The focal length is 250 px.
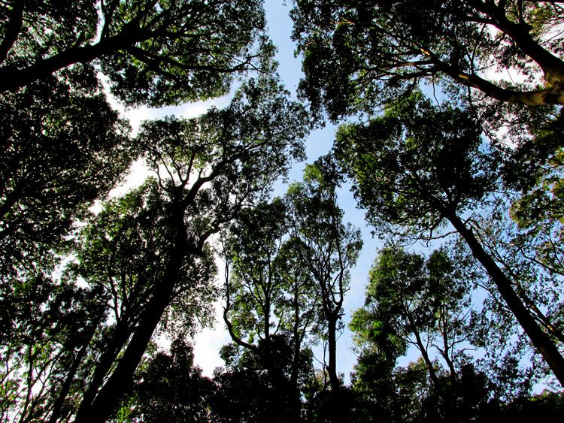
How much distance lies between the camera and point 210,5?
1301cm

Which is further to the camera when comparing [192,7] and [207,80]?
[207,80]

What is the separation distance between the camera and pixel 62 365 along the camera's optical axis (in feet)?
47.0

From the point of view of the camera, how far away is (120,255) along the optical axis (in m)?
15.2

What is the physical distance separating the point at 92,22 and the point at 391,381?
2501 cm

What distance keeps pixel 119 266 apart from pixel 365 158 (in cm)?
1647

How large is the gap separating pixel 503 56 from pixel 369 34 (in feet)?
20.8

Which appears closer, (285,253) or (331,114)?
(331,114)

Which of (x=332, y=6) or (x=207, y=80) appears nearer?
(x=332, y=6)

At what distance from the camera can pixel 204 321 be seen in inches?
686

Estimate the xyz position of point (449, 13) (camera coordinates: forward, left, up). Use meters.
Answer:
(9.64, -6.38, 7.57)

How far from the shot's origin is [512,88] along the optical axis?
1420cm

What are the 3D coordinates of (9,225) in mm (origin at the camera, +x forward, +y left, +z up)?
(12477, 13448, -668)

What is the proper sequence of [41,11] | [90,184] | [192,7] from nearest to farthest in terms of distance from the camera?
[41,11]
[192,7]
[90,184]

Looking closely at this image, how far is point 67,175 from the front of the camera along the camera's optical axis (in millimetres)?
14023

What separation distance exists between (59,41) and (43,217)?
29.1ft

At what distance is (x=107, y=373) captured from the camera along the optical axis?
12703 millimetres

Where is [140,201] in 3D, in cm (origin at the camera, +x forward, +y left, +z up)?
(1711, 959, 66)

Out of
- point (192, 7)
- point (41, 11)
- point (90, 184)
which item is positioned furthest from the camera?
point (90, 184)

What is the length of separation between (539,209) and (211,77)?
2108 centimetres

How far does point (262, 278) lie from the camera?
15.4 m

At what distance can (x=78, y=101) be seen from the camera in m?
13.1

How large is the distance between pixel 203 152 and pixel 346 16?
1150cm
